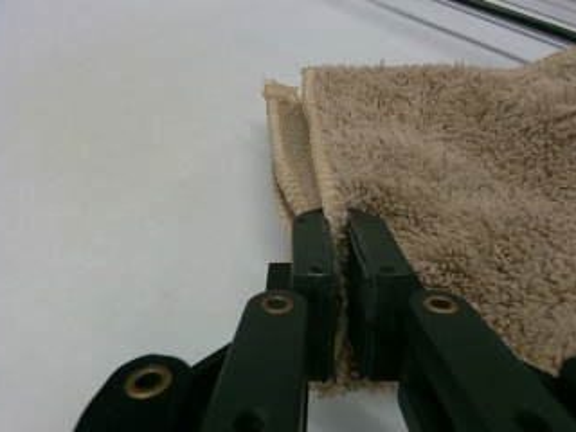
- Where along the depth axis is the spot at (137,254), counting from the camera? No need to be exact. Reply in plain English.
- The distance from the camera to the spot at (137,254) is 163 millimeters.
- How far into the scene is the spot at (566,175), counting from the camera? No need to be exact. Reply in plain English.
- From the look of it, the spot at (566,175) is 122 millimeters from the camera.
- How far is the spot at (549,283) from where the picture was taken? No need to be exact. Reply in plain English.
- The spot at (549,283) sits 102 millimeters from the camera.
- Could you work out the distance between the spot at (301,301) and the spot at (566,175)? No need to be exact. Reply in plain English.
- The vector from the spot at (301,301) to the spot at (566,175) has a length of 105 millimeters.
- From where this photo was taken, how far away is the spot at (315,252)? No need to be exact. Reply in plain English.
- From the lens, the spot at (315,252) is about 82 millimeters away.
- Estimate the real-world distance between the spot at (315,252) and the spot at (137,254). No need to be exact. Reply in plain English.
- The distance from the spot at (315,252) to the spot at (137,254) is 106 millimeters.
